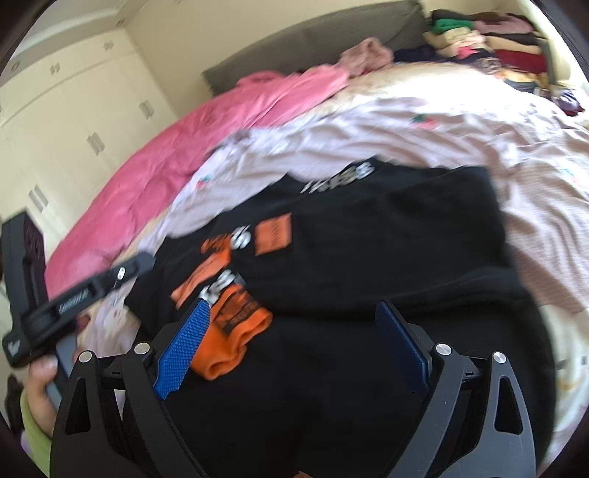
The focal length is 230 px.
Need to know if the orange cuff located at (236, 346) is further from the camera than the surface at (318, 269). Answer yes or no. No
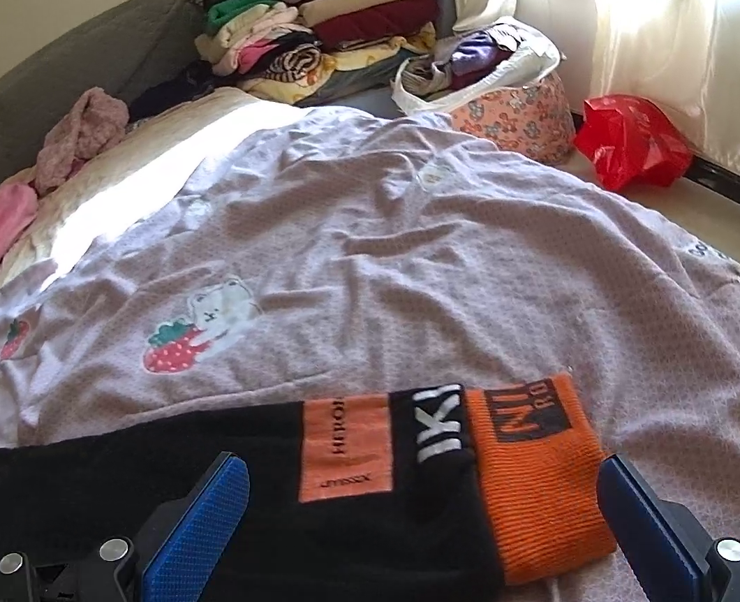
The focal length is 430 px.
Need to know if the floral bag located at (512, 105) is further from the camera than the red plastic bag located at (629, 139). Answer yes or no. Yes
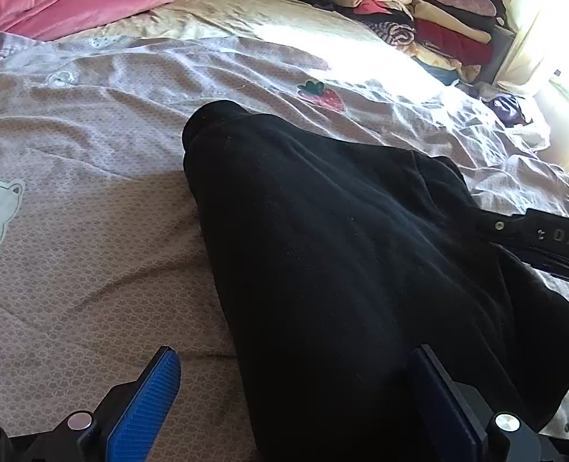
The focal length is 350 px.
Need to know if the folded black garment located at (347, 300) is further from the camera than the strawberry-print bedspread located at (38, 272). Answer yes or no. No
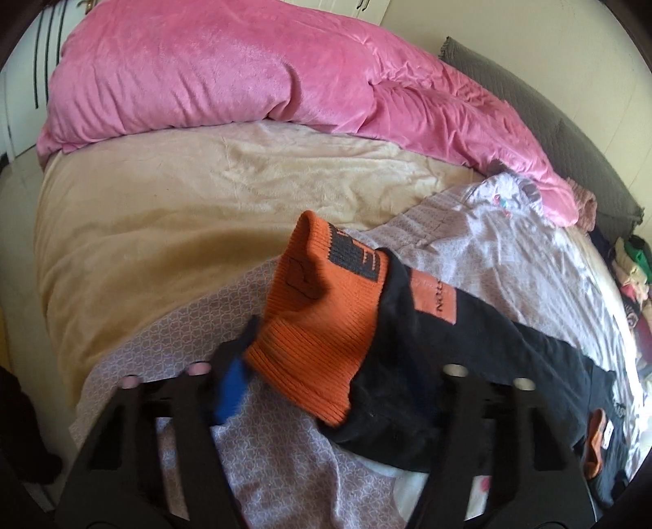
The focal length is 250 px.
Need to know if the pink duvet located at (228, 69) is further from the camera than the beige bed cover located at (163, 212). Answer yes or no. Yes
